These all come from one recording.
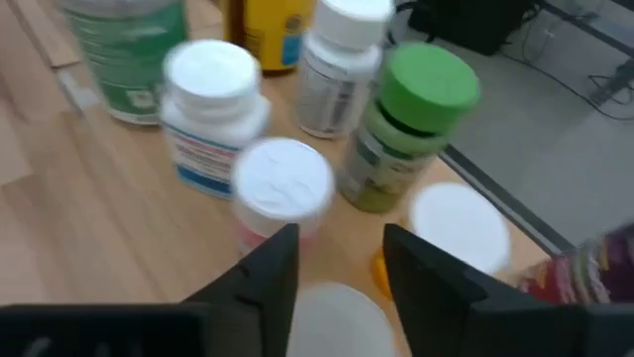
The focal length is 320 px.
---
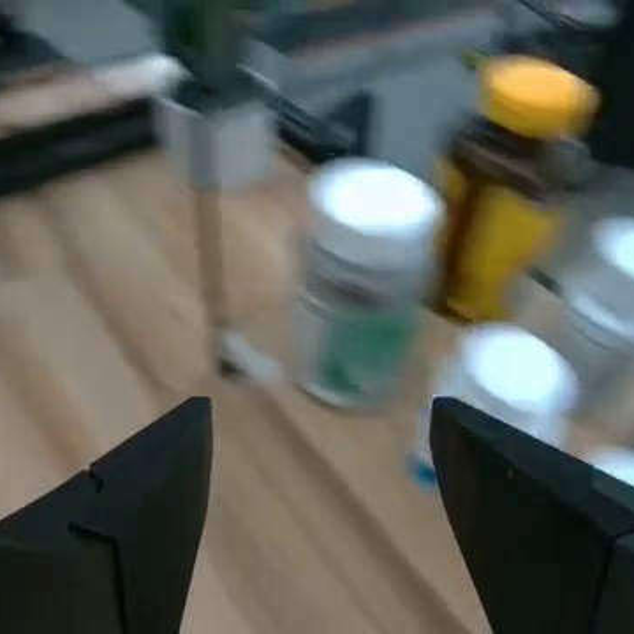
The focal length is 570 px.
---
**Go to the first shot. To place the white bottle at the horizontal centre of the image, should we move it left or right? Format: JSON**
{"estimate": "right"}

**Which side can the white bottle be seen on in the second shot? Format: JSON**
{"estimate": "right"}

